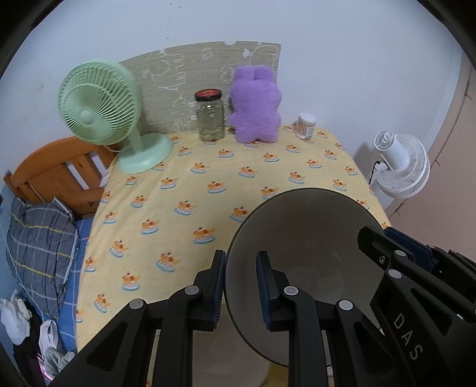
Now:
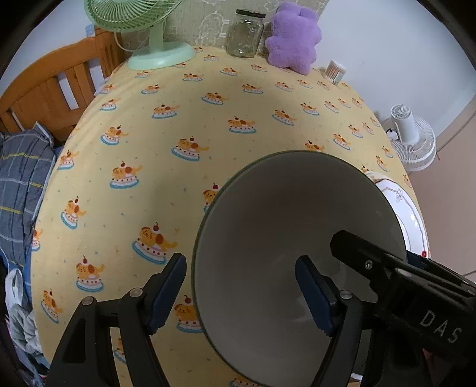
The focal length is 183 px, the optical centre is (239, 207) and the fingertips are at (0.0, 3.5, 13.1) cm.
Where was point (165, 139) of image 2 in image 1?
[151, 253]
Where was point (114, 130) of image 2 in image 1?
[118, 244]
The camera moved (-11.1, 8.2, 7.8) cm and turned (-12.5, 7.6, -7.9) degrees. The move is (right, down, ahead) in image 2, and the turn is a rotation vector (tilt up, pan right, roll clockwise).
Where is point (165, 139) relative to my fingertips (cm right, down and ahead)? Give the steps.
In image 1: (151, 253)
Lens distortion: too large to triangulate
Depth by eye ≈ 20.6 cm
Right of the camera ≈ -9.3 cm
Down from the camera ≈ -8.6 cm
From the fingertips = (right, down, depth) − fingertips = (-9.3, -8.6, 20.6) − (0.0, 3.5, 13.1) = (-9.3, -12.1, 7.5) cm
Is that point where the fingertips would close? no
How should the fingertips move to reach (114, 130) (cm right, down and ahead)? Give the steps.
In image 1: (118, 244)
Lens distortion: too large to triangulate
Depth by eye ≈ 19.7 cm
Right of the camera ≈ -17.7 cm
Down from the camera ≈ -11.0 cm
From the fingertips = (right, down, depth) − fingertips = (-17.7, -11.0, 19.7) − (0.0, 3.5, 13.1) = (-17.7, -14.5, 6.6) cm
Is that point where the fingertips would close? no
